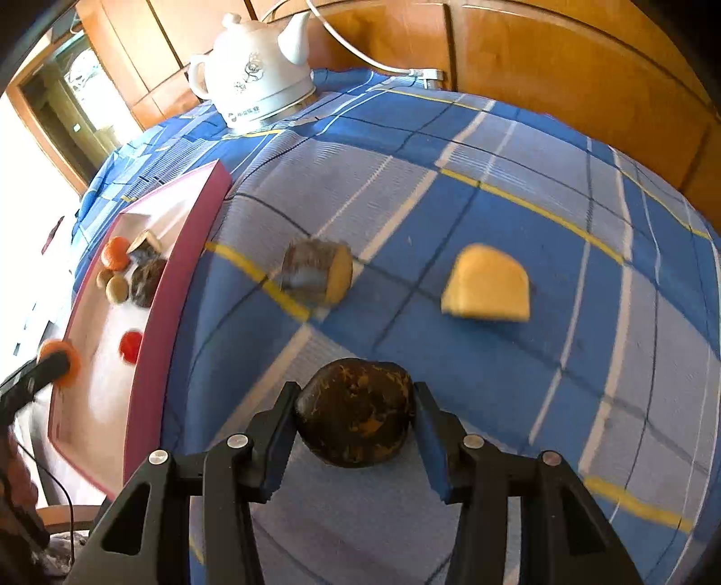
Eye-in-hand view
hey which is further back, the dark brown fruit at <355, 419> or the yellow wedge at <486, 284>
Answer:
The yellow wedge
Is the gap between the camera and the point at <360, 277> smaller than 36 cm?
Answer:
Yes
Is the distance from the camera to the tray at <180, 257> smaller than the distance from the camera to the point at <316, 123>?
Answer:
Yes
